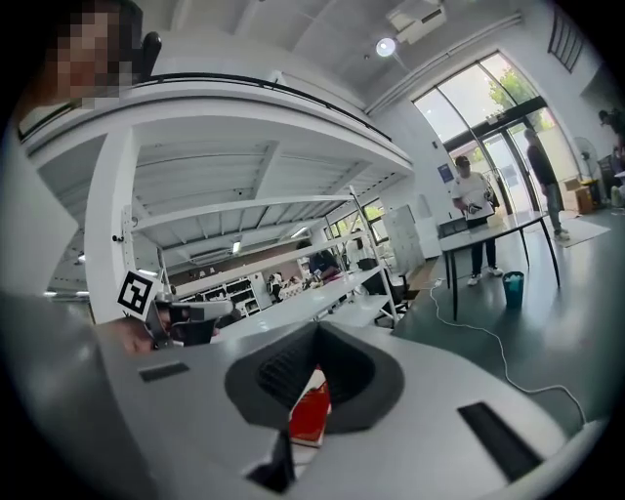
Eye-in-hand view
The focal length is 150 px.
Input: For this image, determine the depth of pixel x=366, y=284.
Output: Approx. 2.017m.
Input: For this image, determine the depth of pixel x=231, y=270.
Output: Approx. 0.776m.
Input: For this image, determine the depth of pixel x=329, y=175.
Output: Approx. 2.993m.
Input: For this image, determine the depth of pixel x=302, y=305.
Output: Approx. 1.147m.
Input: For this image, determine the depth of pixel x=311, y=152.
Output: Approx. 2.119m.
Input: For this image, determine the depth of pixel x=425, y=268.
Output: Approx. 3.074m.
